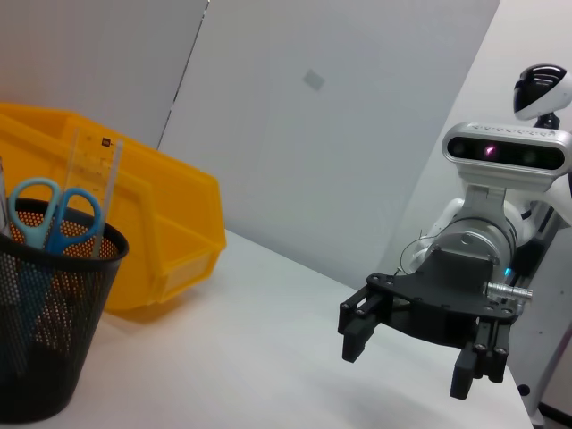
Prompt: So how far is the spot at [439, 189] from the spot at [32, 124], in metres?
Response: 2.082 m

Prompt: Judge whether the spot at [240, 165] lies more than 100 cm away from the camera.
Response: No

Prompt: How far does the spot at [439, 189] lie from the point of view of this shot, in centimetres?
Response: 239.1 cm

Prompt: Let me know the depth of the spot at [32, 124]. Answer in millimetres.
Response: 532 mm

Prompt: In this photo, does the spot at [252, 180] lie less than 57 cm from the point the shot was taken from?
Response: No

